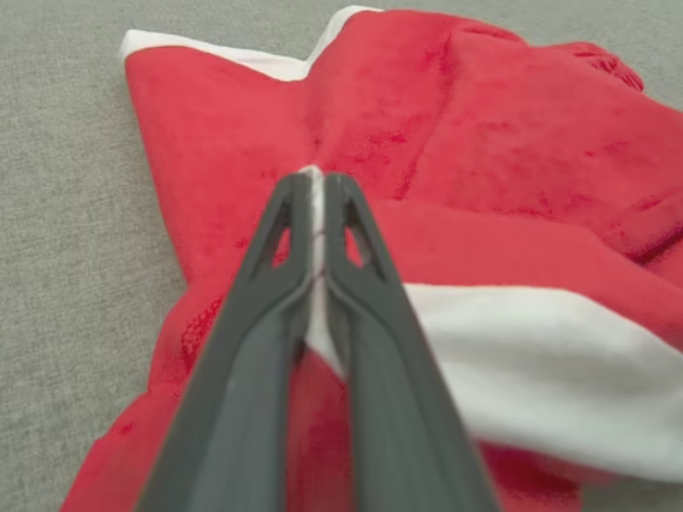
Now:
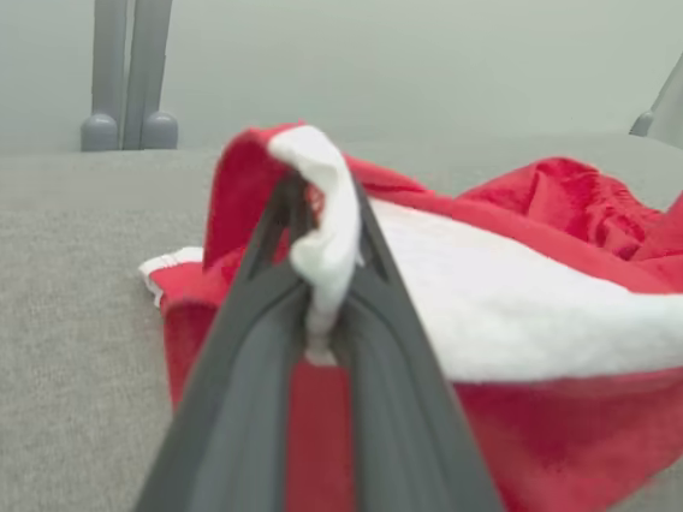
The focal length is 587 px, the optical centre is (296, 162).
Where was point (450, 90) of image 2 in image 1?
out of view
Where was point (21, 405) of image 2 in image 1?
[104, 127]
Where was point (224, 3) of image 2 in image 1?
out of view
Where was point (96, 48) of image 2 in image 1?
out of view
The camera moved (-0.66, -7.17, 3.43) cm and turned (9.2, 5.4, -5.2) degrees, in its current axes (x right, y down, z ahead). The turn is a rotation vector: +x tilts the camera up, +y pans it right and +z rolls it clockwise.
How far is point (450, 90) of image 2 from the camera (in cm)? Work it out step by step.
Same point in image 1: out of view, so can't triangulate
Estimated depth ≈ 86.8 cm
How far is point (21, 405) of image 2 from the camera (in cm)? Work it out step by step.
Same point in image 1: (104, 127)
Lens distortion: small
With the camera's turn undone = (104, 127) rotated by (-9.2, -5.4, 5.2) degrees = (40, 201)
Shift in y = 201 - 405 = -204 px
Pixels from centre = 201 - 162 = 39 px
Depth = (focal length · move down - pixels from centre · move ahead) / shift = (587 · (-7.17) - 39 · 3.43) / (-204) = (-4208.79 - 133.77) / (-204) = -4342.56 / (-204) = 21.3 cm
